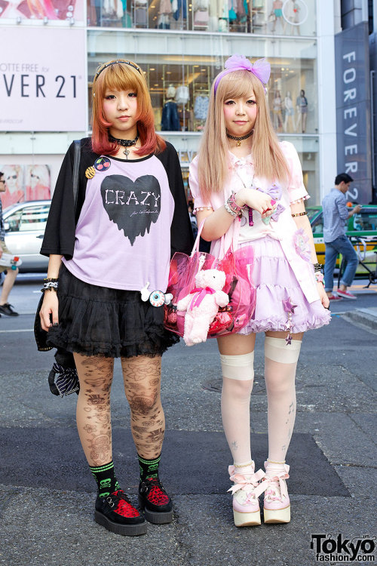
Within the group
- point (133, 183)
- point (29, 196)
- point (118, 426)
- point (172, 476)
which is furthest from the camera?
point (29, 196)

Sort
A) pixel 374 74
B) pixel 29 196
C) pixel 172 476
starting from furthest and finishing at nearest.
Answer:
pixel 374 74 → pixel 29 196 → pixel 172 476

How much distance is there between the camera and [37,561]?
8.36ft

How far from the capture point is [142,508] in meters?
2.97

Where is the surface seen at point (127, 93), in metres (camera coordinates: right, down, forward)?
(-0.25, -0.77, 2.75)

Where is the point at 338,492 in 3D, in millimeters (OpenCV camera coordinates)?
(713, 992, 3211)

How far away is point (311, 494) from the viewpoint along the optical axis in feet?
10.4

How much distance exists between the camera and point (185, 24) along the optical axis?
23.8 m

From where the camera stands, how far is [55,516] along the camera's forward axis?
2.96m

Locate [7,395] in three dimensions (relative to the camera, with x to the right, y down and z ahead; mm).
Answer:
(-1386, 865, 5199)

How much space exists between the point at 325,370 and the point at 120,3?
68.2 ft

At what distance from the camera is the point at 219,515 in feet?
9.68

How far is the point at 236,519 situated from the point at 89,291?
112cm

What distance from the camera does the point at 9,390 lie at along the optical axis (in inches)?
212

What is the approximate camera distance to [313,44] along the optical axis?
25.3 meters

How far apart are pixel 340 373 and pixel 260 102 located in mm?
3509

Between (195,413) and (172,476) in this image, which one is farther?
(195,413)

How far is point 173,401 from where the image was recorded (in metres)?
4.96

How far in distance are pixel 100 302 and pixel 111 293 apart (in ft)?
0.21

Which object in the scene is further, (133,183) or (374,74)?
(374,74)

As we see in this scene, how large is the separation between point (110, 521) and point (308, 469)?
121 cm

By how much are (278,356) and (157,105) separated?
21.3 metres

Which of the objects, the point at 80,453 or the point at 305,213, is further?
the point at 80,453
